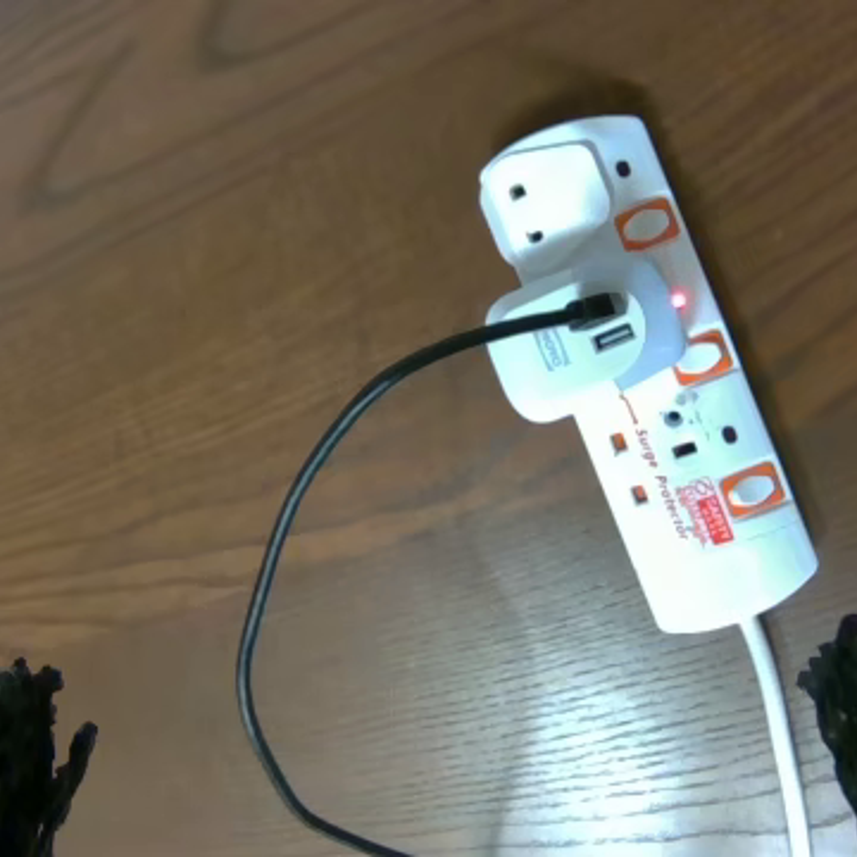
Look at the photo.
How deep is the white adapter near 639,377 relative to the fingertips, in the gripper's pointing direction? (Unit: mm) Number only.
184
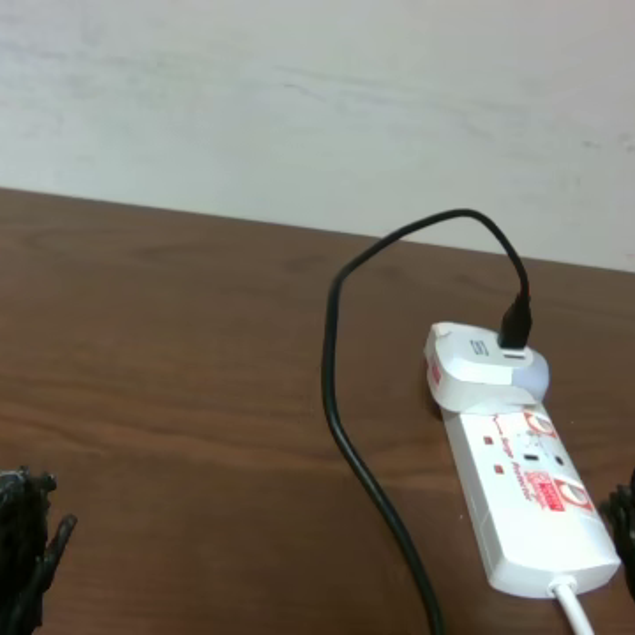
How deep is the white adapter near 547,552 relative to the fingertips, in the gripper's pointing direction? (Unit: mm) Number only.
122
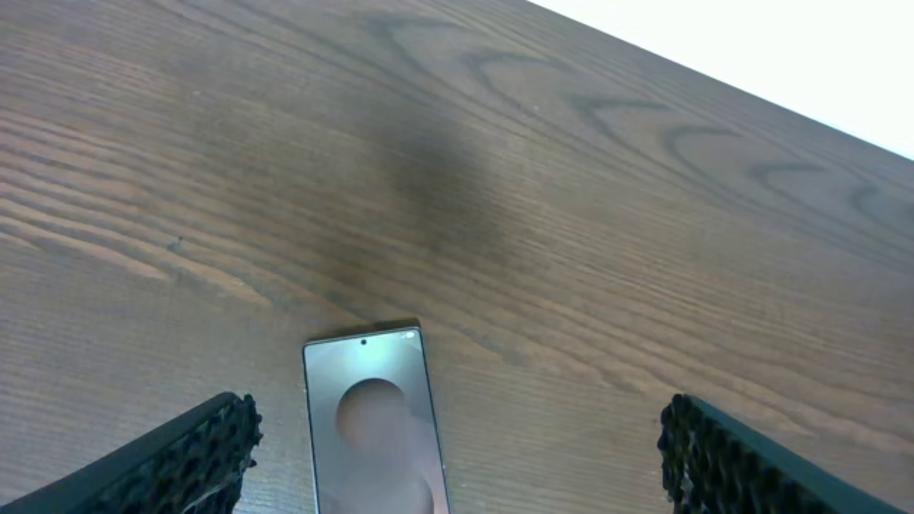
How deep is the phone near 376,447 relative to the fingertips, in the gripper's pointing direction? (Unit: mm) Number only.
131
